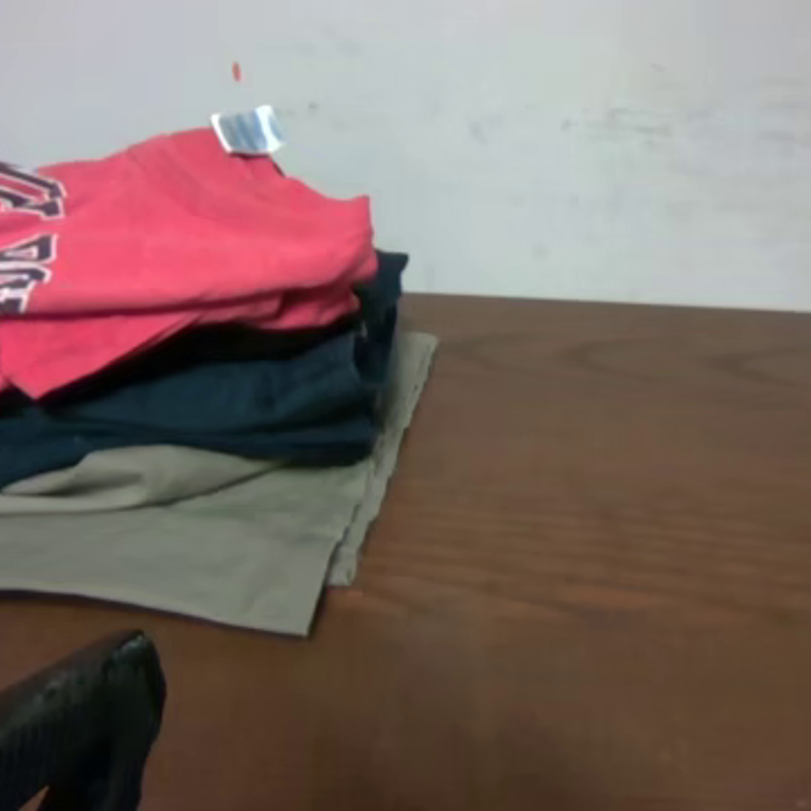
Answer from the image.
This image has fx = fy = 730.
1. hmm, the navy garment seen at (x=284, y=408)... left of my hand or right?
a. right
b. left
b. left
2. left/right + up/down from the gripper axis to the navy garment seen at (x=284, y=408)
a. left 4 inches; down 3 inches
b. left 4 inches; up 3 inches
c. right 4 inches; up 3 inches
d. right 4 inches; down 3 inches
a. left 4 inches; down 3 inches
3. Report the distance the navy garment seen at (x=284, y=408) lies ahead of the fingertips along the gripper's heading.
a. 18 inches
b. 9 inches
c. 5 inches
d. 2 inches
b. 9 inches
